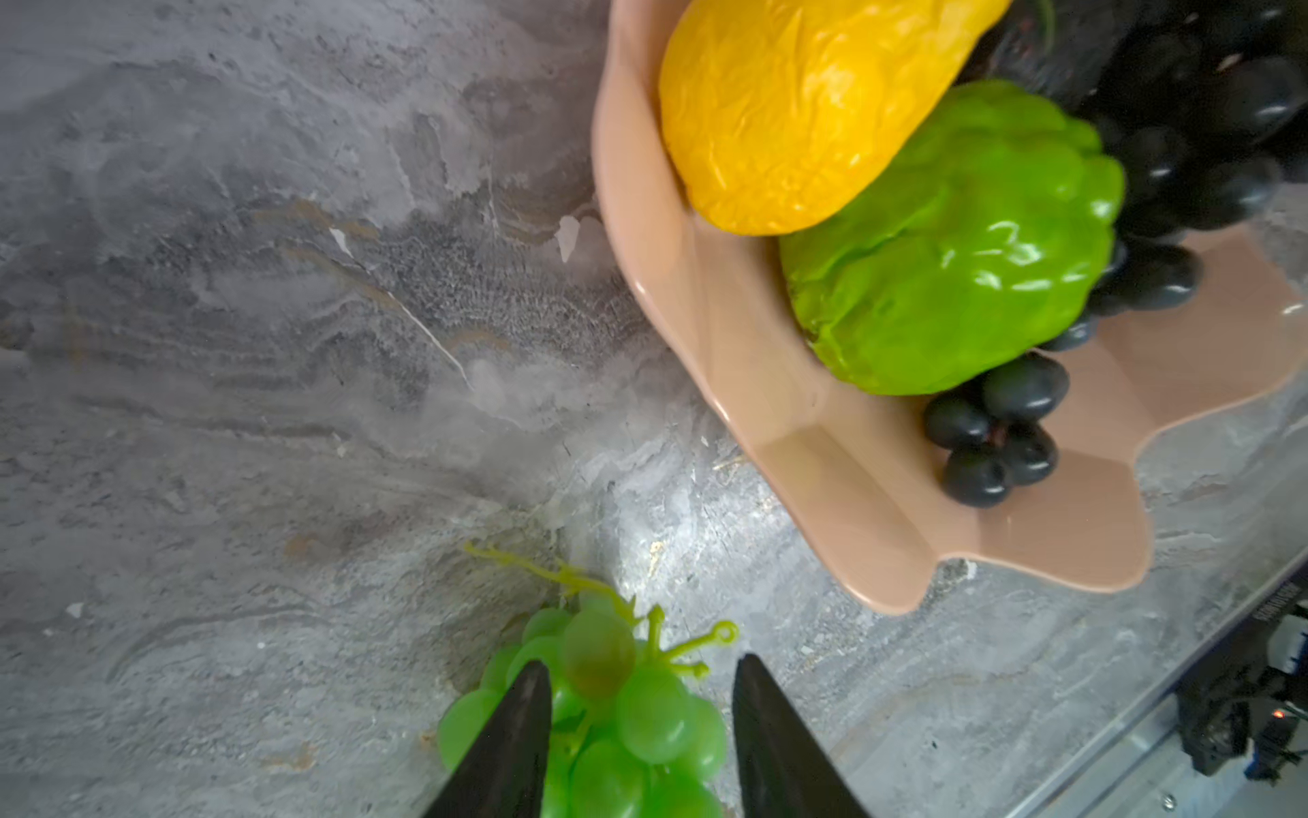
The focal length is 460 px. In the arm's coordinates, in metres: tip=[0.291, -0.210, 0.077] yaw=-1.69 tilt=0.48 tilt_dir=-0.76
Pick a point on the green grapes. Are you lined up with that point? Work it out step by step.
Green grapes: pixel (637, 716)
Where the gripper would land: (616, 644)
Offset right in the picture ≈ 0.002 m
Offset up in the picture ≈ -0.010 m
Picture right, in the arm's axes = (cos(yaw), sin(yaw)) = (cos(-1.69), sin(-1.69)) = (-0.119, -0.993)
Picture up, in the arm's axes = (-sin(yaw), cos(yaw)) = (0.993, -0.119)
Move = offset right * picture right + offset up * picture up = 0.002 * (-0.119, -0.993) + (-0.010) * (0.993, -0.119) = (-0.010, -0.001) m
Target = tip + move = (0.291, -0.210) + (-0.010, -0.001) = (0.281, -0.211) m
Distance to move = sqrt((-0.010)^2 + (-0.001)^2) = 0.010 m
Lined up (within 0.02 m)? 0.010 < 0.02, so yes
